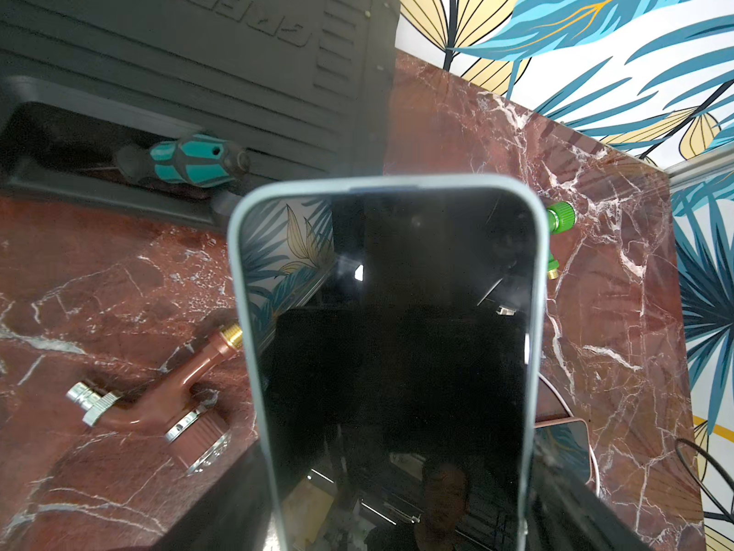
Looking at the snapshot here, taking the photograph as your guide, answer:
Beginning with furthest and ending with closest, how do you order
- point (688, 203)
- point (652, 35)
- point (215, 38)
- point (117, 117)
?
point (688, 203), point (652, 35), point (215, 38), point (117, 117)

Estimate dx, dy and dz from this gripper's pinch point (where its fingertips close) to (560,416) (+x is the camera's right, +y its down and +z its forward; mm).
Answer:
(244, 122, 285)

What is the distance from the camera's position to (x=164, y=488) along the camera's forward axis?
0.258 m

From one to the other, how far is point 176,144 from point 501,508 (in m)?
0.240

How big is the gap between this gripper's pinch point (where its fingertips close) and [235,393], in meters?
0.227

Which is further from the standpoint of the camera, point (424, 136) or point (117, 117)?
point (424, 136)

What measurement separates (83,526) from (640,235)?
755 mm

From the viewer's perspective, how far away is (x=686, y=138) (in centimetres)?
49.1

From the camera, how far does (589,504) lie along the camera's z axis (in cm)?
6.1

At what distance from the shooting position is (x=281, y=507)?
86 millimetres

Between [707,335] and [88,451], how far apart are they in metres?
0.866

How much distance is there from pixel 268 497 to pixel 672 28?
1.895 feet

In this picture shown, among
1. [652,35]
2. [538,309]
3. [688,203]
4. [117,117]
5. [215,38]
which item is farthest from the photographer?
[688,203]

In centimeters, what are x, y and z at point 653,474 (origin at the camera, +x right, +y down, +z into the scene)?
(42.4, 27.5, 41.6)

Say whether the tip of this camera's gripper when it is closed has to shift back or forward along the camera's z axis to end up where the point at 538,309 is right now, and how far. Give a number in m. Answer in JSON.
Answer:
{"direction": "back", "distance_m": 0.024}

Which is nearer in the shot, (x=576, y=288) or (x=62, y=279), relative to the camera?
(x=62, y=279)

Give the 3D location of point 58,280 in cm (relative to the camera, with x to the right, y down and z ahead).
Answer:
(-23.4, 0.4, 25.9)

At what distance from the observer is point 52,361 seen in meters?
0.251

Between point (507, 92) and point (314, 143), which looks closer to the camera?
point (314, 143)

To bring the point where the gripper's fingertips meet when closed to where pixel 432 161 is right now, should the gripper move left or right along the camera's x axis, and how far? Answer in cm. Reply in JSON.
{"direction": "right", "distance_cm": 7.5}

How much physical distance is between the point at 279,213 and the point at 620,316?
56.0 centimetres

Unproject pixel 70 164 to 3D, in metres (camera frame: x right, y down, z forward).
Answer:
(-0.208, -0.073, 0.238)

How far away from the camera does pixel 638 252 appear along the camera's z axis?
48.0 cm

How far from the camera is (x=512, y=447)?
80 mm

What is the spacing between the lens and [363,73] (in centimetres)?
27.7

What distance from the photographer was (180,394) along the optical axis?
0.250m

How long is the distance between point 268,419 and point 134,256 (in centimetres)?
25.6
